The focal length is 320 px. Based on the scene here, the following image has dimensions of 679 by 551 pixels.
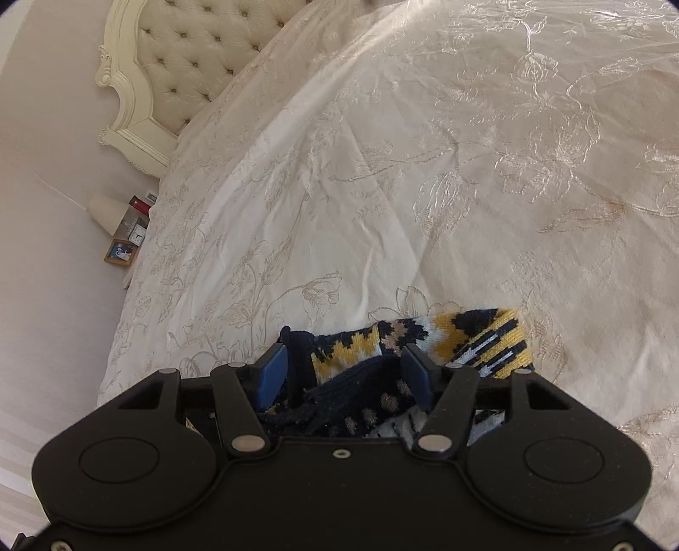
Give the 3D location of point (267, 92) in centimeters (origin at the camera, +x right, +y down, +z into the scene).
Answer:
(-23.1, -56.9, 81.5)

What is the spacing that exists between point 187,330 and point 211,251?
140 mm

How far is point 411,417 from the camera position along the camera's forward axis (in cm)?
15.3

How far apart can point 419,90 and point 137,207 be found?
1.675 m

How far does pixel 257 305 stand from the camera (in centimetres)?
31.9

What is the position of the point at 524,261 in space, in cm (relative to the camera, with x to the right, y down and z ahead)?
(10.3, -1.1, 16.2)

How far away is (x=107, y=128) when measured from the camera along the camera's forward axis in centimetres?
113.7

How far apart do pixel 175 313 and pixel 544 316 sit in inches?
19.26

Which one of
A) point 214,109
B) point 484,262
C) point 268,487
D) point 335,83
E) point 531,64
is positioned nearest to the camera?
point 268,487

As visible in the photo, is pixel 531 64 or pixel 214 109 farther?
pixel 214 109

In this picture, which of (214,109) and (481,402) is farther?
(214,109)

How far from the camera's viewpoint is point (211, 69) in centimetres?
107.9

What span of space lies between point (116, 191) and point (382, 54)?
5.643ft

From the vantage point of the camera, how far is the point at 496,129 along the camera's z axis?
21.6cm

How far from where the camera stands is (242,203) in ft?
1.608

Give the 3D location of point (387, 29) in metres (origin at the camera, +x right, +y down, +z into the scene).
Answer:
(0.085, -0.506, 0.485)

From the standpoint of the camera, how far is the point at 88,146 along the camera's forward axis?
118.1cm

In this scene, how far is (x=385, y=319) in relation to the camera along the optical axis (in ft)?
0.718

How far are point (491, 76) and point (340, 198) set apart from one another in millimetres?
204

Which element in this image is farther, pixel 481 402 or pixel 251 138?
pixel 251 138

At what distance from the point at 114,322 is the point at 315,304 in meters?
1.646

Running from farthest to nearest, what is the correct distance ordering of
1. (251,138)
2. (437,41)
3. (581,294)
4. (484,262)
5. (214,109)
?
(214,109) → (251,138) → (437,41) → (484,262) → (581,294)

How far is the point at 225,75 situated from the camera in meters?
1.120
